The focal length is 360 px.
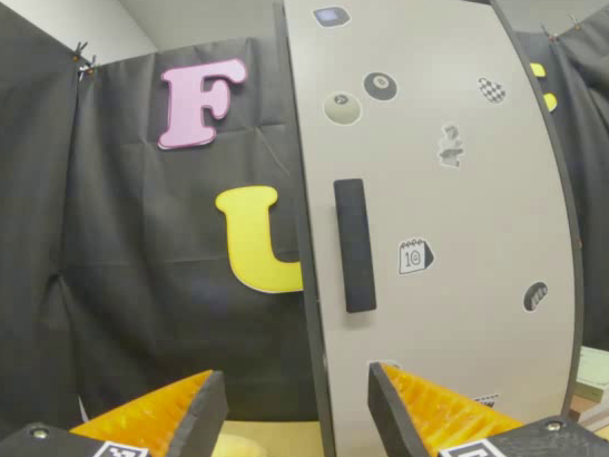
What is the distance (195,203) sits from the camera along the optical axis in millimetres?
957

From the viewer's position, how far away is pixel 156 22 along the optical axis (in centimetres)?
222.0

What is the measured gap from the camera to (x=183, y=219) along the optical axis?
0.95 meters

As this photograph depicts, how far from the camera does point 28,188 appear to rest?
80.5 cm

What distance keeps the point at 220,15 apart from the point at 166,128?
6.370 ft

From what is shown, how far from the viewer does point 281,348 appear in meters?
0.90

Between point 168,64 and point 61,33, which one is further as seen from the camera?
point 61,33

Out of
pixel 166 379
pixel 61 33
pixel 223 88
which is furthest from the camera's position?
pixel 61 33

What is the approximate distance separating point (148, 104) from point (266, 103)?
1.335 ft

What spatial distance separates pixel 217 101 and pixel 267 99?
16.0 cm

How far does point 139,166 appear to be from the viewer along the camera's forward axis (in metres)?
0.98

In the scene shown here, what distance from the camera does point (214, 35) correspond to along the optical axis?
8.156 feet

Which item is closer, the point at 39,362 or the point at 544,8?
the point at 39,362

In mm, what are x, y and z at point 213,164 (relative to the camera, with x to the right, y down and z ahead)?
(-263, -206, 981)

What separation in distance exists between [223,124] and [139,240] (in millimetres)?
464

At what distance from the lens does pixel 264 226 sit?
3.032 ft

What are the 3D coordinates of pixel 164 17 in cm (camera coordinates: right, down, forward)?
(-111.0, -185.3, 216.5)

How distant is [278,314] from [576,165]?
1.11 metres

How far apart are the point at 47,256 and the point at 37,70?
0.70m

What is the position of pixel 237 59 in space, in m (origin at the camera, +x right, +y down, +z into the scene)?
(-0.229, -0.649, 1.071)

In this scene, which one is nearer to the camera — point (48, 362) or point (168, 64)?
point (48, 362)

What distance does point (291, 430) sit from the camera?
851 millimetres

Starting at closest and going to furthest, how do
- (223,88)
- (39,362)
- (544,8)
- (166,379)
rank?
(39,362) → (166,379) → (223,88) → (544,8)
